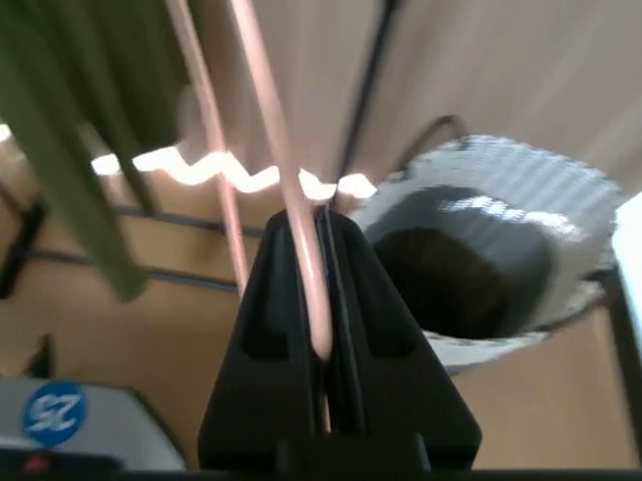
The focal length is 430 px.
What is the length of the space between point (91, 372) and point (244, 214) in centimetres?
52.8

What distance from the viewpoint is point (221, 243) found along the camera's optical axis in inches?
42.81

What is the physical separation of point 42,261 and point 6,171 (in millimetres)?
277

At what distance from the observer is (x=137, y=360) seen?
36.88 inches

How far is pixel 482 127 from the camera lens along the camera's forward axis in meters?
0.99

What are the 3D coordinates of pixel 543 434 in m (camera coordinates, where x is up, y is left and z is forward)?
(-0.409, -0.465, 0.950)

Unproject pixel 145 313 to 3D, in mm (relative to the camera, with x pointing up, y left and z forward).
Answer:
(-172, 413, 983)

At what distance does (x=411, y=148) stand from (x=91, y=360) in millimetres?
895

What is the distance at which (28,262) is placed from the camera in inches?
38.72

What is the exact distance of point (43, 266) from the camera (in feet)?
3.24

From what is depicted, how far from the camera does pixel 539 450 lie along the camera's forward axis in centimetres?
93.4

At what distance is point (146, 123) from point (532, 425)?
0.99 meters

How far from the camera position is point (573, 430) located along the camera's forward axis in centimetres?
96.3

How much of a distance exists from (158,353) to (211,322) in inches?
5.41

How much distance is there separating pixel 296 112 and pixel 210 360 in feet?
2.07

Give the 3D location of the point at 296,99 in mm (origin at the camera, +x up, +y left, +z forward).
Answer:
(342, 61, 1052)

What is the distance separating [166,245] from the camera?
105.3cm

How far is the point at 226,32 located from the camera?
2.845 ft
